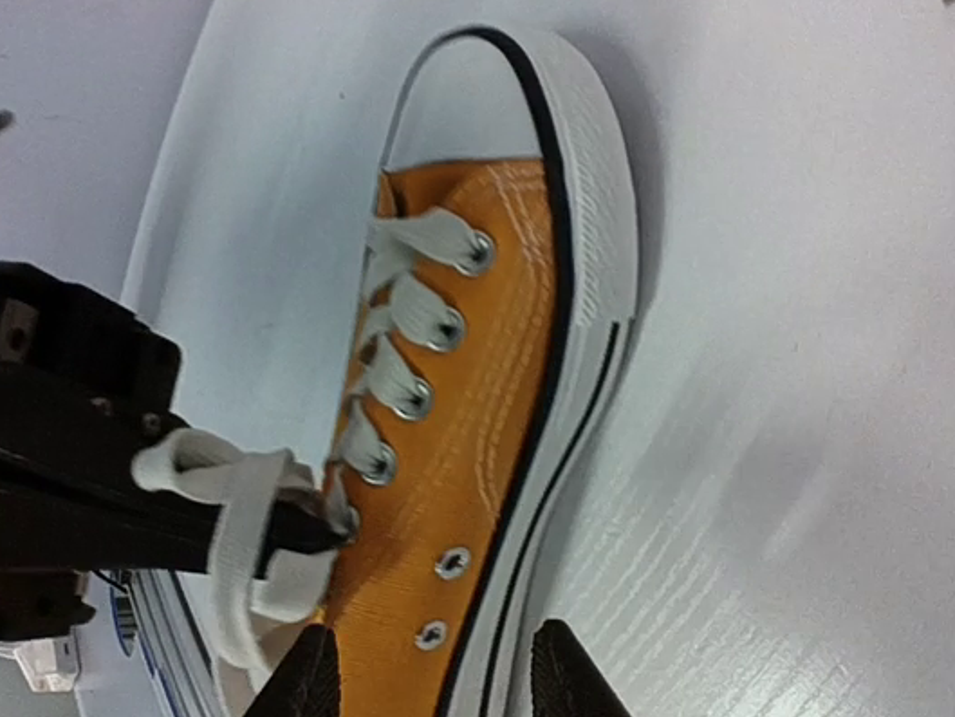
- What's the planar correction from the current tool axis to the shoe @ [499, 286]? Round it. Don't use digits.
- Right by one centimetre / up by four centimetres.
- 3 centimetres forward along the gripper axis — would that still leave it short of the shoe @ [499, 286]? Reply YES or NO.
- YES.
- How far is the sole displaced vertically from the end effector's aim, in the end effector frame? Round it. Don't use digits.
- Up by seven centimetres.
